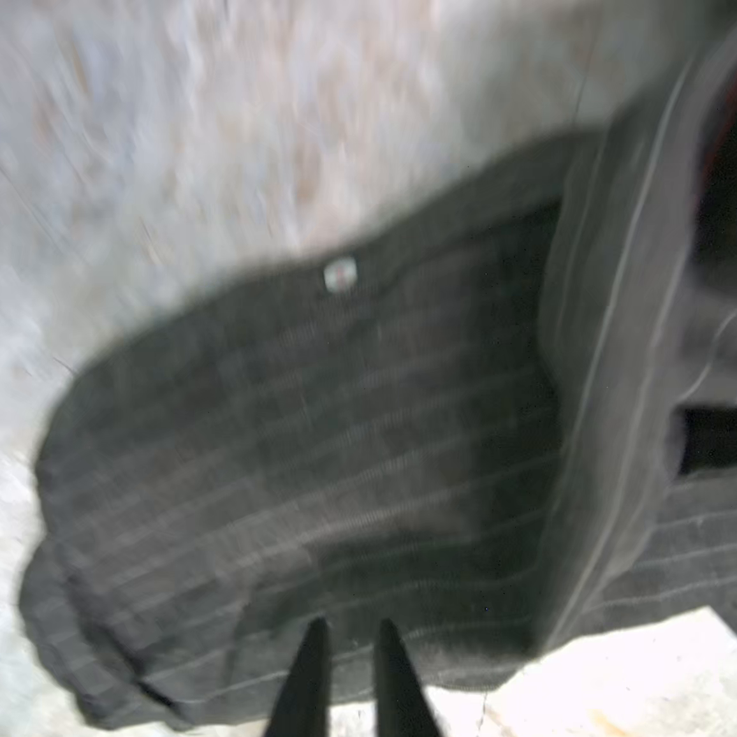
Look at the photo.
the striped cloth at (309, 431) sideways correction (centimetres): left by 1.3
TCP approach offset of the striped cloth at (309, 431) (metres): 0.068
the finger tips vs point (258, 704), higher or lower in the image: higher
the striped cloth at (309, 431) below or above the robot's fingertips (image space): above
